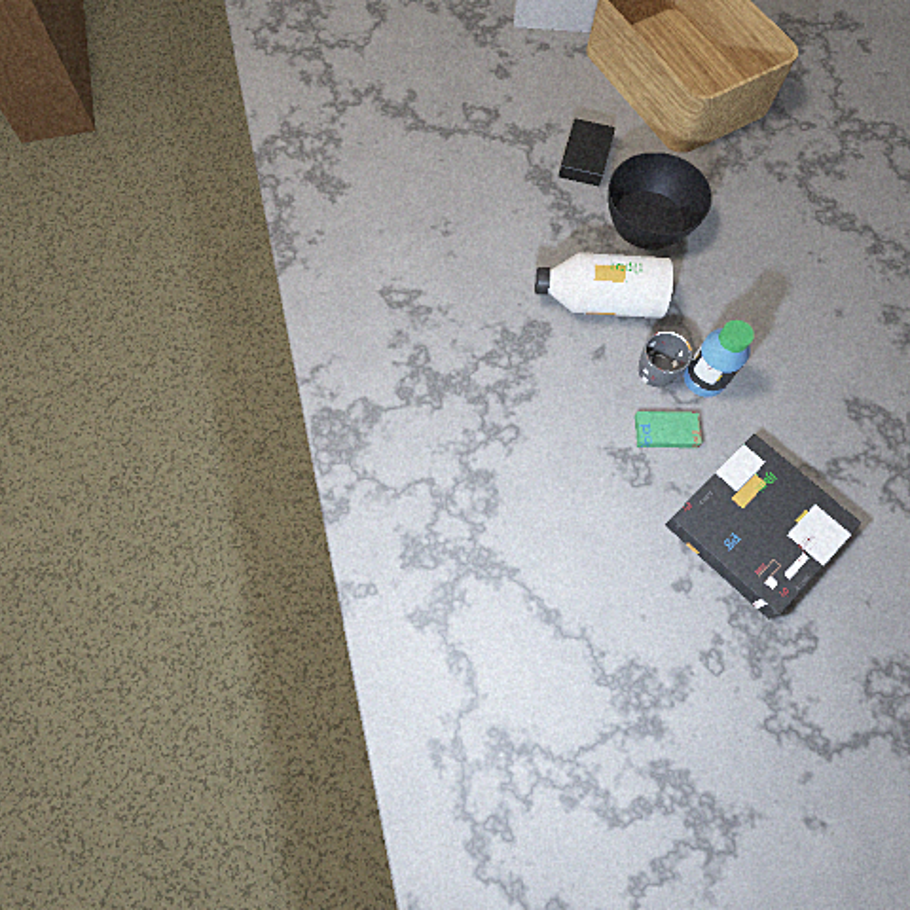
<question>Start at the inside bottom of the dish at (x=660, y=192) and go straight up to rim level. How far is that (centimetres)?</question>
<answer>Approx. 4.7 cm.</answer>
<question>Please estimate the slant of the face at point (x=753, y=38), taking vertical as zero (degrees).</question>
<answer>Approx. 0 deg.</answer>
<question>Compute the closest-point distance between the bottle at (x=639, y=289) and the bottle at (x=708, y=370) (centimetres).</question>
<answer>Approx. 5.4 cm.</answer>
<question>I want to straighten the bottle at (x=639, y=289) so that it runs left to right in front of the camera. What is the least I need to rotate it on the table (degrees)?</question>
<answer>Approx. 3 deg.</answer>
